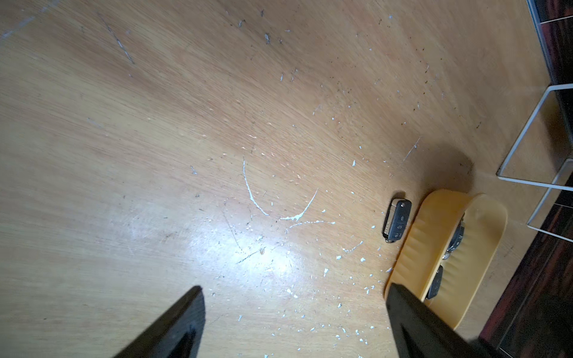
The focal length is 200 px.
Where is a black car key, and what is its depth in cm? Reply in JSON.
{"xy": [400, 205], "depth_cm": 30.2}
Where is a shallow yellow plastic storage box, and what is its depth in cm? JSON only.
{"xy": [444, 206], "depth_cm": 31.3}
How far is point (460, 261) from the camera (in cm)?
39.1
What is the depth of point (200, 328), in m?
0.092
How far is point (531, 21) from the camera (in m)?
0.349
